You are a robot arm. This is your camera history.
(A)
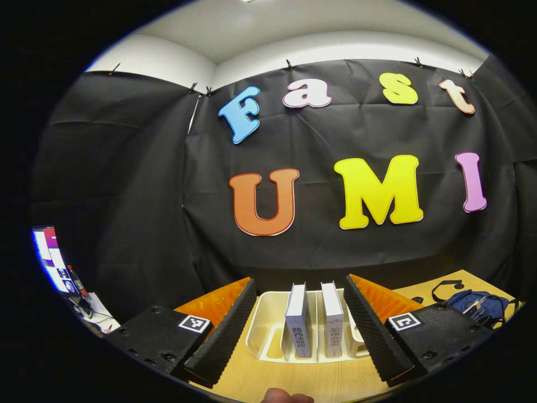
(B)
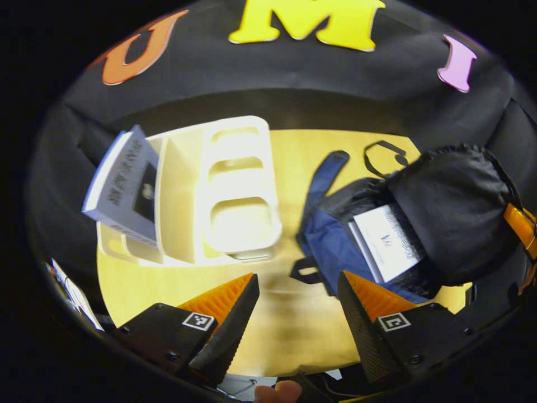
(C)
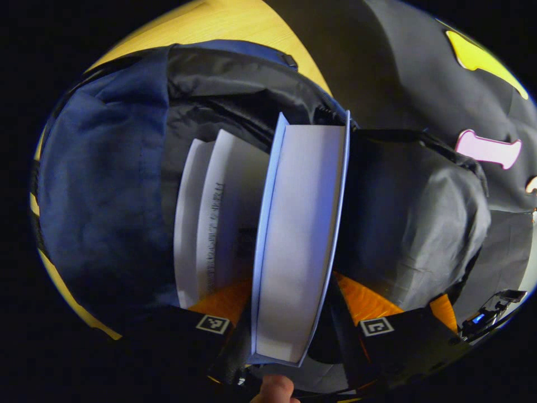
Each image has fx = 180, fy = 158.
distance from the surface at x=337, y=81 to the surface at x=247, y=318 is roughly 50 centimeters
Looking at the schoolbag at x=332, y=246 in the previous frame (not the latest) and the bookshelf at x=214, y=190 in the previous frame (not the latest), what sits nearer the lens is the bookshelf.
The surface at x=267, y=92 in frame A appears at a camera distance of 68 centimeters.
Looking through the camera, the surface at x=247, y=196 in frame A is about 68 centimeters away.
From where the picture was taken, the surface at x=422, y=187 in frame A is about 46 centimeters away.
